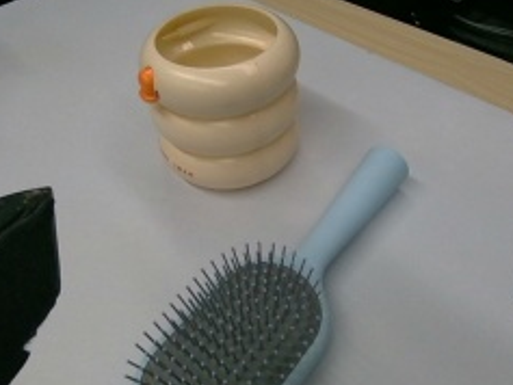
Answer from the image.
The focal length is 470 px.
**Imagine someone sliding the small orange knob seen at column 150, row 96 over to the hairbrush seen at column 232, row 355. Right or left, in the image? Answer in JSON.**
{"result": "right"}

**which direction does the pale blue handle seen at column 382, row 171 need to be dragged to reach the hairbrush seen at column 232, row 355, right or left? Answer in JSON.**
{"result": "left"}

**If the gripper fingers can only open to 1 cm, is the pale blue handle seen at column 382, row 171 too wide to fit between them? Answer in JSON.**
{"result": true}

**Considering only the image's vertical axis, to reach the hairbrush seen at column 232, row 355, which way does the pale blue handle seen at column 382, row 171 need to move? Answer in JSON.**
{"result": "down"}

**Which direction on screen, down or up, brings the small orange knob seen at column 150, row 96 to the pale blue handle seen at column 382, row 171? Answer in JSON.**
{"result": "down"}

